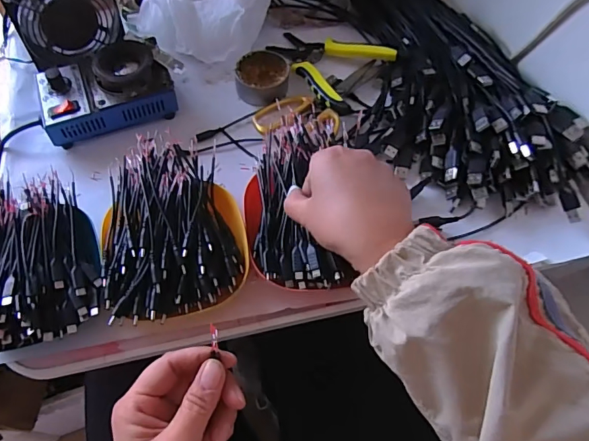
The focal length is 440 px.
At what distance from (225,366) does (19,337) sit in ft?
0.636

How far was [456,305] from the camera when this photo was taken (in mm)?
266

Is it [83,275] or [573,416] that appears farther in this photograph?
[83,275]

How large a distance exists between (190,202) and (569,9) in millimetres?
400

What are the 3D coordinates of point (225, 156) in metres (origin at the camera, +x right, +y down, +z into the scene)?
(-0.081, -0.072, 0.494)

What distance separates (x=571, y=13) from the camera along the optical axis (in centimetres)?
47.5

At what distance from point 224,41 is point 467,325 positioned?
0.425 meters

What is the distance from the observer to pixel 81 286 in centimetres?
35.7

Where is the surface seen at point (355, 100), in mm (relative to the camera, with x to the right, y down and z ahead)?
(66, -139, 542)

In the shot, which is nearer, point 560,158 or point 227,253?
point 227,253

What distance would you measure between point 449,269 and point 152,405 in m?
0.201

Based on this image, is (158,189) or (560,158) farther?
(560,158)

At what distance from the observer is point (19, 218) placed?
0.379 metres

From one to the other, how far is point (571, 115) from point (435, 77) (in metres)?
0.132

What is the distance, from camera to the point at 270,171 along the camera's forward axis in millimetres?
433

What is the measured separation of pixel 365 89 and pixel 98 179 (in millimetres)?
328

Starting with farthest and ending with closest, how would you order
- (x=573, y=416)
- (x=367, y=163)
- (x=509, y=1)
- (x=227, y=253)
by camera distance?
(x=509, y=1), (x=227, y=253), (x=367, y=163), (x=573, y=416)

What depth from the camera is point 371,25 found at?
587 millimetres

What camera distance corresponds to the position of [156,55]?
0.493 m

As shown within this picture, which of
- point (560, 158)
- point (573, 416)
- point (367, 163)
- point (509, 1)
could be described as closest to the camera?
point (573, 416)

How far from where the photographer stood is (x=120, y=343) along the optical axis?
1.227 feet

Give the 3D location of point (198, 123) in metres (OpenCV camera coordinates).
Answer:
(-0.116, -0.114, 0.513)

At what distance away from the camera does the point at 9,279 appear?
340 mm
